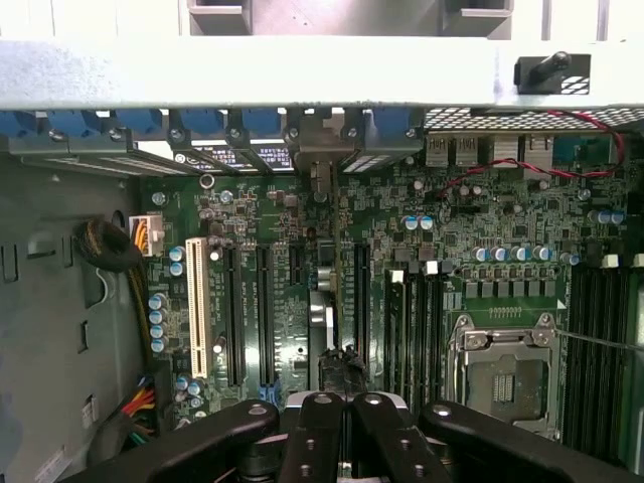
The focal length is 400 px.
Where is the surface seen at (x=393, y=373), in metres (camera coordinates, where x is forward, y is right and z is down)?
(0.259, 0.048, 0.084)

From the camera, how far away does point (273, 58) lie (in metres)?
0.095

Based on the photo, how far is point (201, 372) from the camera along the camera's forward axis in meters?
0.243

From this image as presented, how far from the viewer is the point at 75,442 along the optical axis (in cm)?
18.5

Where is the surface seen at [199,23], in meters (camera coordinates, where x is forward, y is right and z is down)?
(0.227, -0.070, -0.129)

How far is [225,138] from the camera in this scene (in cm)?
13.8

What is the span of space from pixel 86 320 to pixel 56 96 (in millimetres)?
136

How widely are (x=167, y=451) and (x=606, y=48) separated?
14.1 centimetres

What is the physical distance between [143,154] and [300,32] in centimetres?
15.6

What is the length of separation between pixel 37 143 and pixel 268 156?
0.279ft

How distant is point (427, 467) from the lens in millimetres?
75

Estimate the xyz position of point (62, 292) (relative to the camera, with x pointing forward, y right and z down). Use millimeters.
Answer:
(178, -117, 21)

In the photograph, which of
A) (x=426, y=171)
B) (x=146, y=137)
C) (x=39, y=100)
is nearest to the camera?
(x=39, y=100)

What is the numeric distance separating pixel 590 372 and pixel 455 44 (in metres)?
0.262

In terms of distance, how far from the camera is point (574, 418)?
0.268 m

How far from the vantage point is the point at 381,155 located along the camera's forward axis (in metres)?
0.154

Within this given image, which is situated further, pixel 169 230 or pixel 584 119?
pixel 169 230

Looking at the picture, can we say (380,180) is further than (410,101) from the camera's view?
Yes

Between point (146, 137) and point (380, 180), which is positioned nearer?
point (146, 137)

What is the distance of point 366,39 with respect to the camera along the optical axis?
0.314ft

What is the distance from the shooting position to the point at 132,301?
24.6 centimetres

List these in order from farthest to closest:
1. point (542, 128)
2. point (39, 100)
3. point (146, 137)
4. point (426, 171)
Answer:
1. point (426, 171)
2. point (542, 128)
3. point (146, 137)
4. point (39, 100)

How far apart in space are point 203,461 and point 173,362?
0.183 meters
